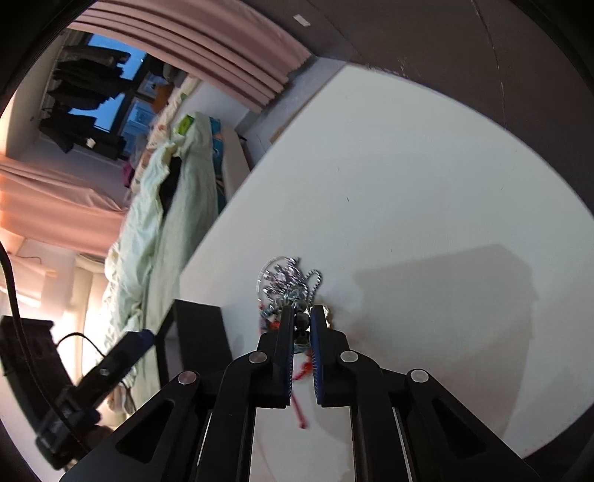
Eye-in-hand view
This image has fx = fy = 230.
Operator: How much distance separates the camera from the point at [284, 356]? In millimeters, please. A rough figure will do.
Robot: 85 millimeters.
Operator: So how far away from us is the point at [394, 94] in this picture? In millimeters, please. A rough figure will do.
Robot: 148 millimeters.
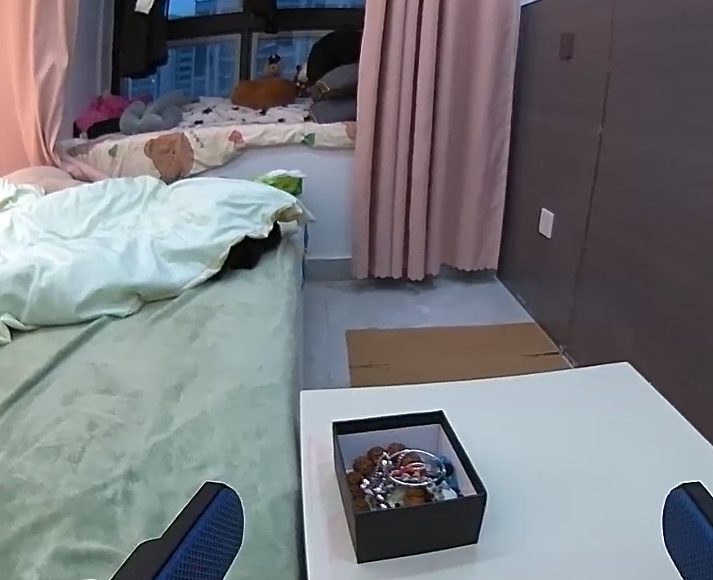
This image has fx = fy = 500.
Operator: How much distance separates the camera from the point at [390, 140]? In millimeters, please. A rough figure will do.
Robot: 1837 millimeters.
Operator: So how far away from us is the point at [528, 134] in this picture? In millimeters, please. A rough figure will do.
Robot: 1785 millimeters.
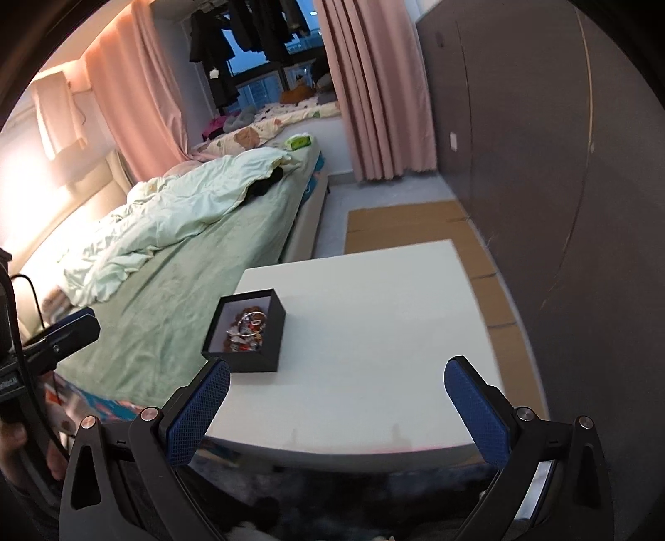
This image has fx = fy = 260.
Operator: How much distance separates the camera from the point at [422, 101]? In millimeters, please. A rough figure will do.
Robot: 1308 millimeters.
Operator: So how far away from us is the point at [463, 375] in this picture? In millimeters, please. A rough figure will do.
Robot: 90 millimeters.
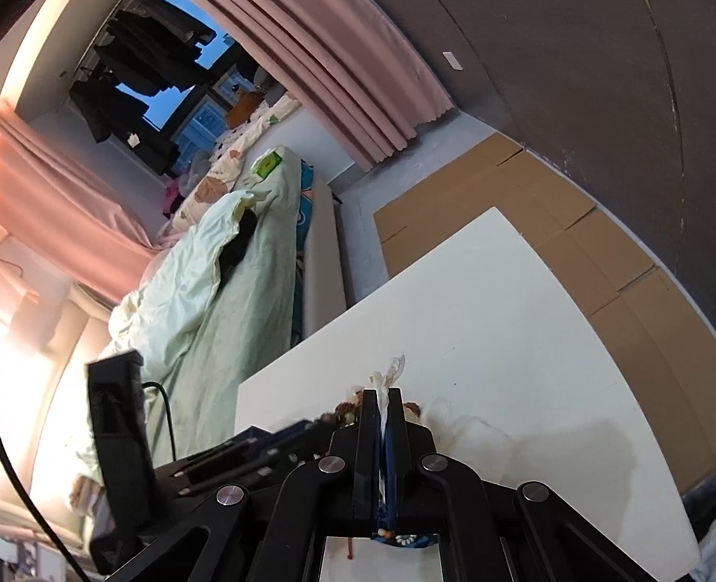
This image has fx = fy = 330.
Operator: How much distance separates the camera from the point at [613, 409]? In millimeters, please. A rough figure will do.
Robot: 148 millimeters.
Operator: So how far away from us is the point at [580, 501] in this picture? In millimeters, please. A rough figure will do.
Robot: 131 millimeters.
